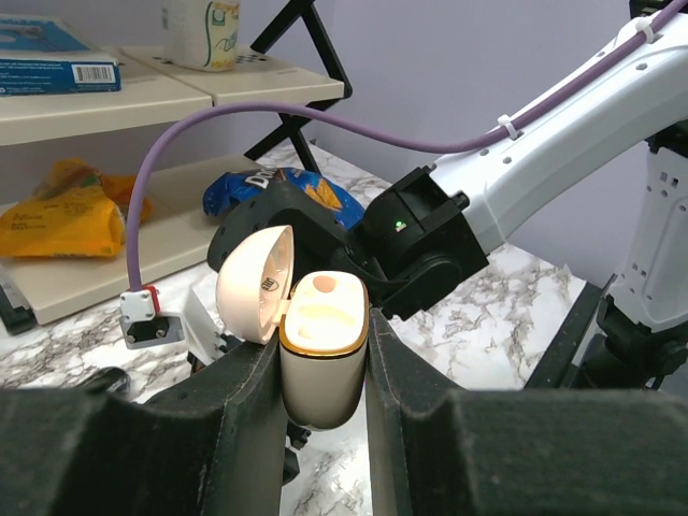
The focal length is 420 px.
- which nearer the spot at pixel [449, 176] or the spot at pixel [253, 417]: The spot at pixel [253, 417]
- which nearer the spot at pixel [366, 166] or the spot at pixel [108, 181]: The spot at pixel [108, 181]
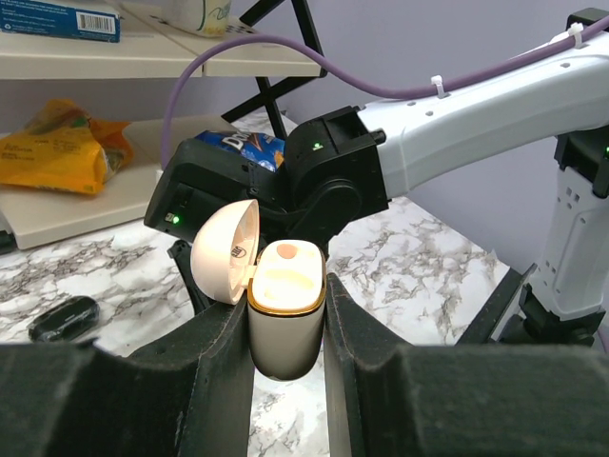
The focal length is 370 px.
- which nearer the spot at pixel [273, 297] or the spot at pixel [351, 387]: The spot at pixel [351, 387]
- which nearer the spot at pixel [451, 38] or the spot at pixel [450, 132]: The spot at pixel [450, 132]
